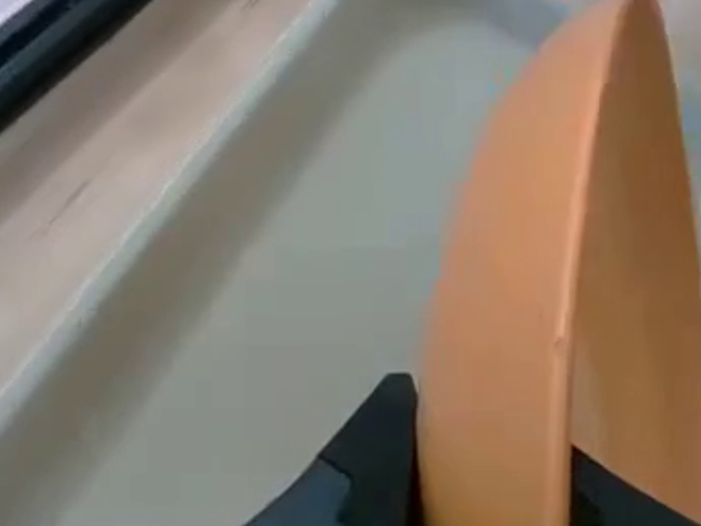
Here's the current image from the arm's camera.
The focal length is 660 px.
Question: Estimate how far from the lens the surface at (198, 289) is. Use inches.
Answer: 9.6

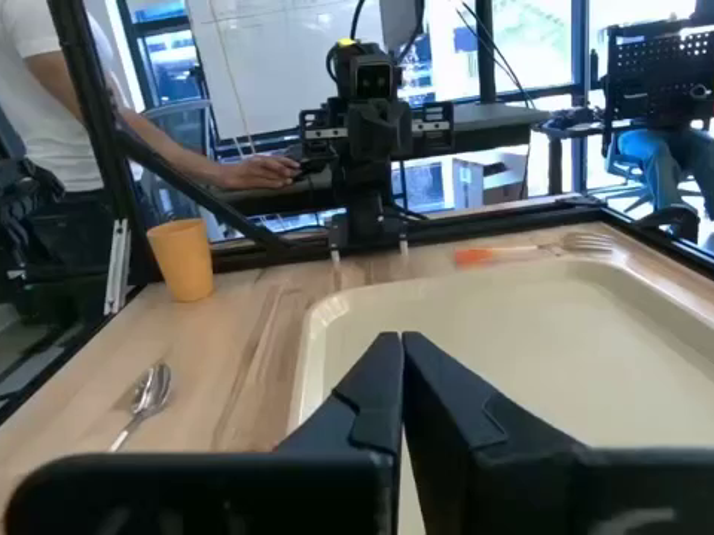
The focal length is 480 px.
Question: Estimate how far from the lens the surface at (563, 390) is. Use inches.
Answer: 15.1

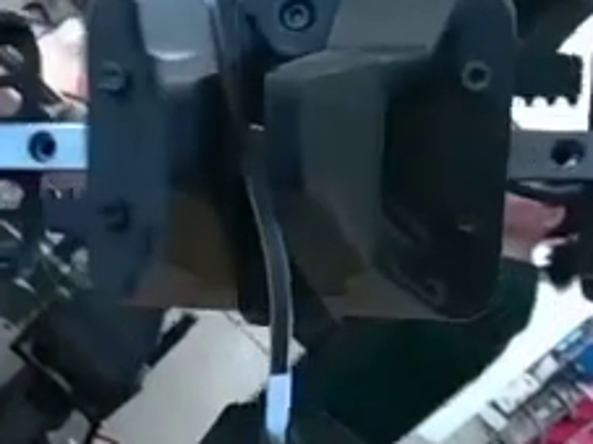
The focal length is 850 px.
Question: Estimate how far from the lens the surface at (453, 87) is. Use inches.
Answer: 5.9

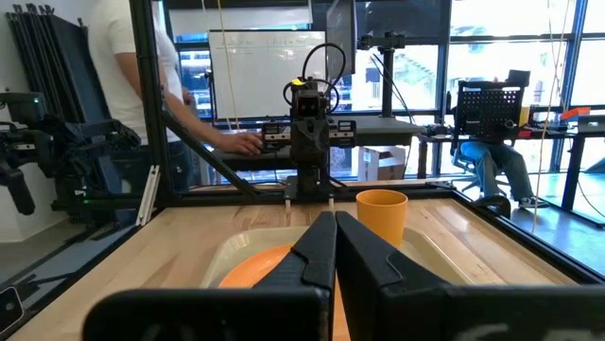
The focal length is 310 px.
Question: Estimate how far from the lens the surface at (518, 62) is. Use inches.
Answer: 138.2

